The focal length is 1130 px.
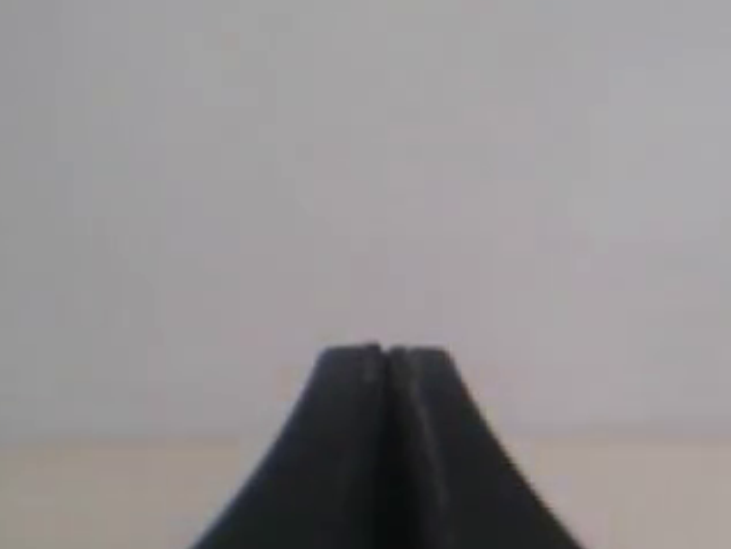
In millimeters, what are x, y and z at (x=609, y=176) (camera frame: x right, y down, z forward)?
(153, -61, 707)

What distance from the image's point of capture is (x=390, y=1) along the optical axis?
639 mm

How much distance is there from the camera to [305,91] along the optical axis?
65.9cm

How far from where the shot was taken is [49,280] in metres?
0.70

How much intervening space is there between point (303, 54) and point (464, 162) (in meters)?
0.12

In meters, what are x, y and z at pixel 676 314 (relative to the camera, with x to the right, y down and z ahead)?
(0.207, 0.026, 0.762)

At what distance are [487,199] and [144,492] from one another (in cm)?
27.2

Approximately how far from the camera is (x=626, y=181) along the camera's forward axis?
2.328ft

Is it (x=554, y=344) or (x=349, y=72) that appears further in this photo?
(x=554, y=344)

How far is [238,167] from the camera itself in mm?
677

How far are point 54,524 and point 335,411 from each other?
61.3cm

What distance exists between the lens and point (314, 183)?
0.69 m

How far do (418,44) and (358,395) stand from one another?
568 mm

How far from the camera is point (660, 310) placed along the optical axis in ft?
2.49

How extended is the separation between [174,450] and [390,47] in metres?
0.29

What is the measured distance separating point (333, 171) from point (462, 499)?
60.3 cm

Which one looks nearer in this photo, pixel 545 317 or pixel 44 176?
pixel 44 176

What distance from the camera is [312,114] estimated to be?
0.67 metres

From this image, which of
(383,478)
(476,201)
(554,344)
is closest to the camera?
(383,478)

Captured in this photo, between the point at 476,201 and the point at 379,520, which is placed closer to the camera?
the point at 379,520

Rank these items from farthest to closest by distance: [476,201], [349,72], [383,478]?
1. [476,201]
2. [349,72]
3. [383,478]

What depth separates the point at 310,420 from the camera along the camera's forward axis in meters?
0.10

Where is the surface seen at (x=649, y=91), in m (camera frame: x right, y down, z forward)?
(0.173, -0.111, 0.681)
